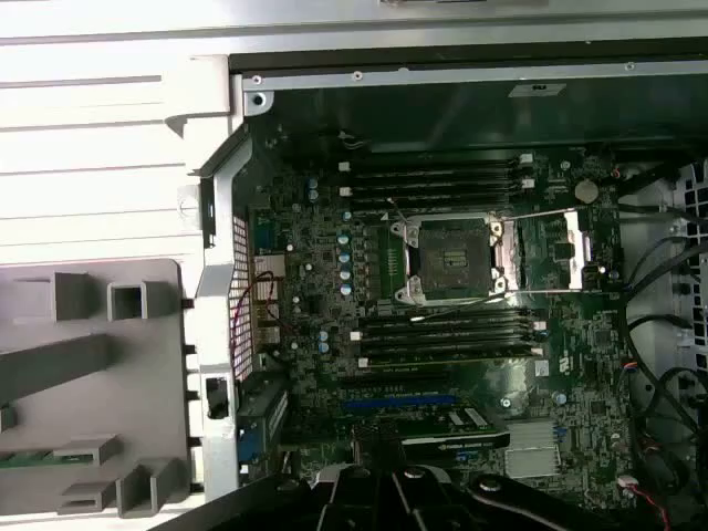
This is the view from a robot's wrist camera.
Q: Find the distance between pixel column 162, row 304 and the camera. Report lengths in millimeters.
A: About 363mm.
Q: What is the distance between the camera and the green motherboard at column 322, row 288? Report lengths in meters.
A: It's 0.362m away.
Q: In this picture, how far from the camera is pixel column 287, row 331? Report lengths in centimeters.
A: 35.4cm, roughly.
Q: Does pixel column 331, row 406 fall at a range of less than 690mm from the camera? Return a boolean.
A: True
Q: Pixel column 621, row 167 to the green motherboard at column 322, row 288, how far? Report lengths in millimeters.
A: About 285mm apart.
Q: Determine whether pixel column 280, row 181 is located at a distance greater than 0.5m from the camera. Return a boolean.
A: False
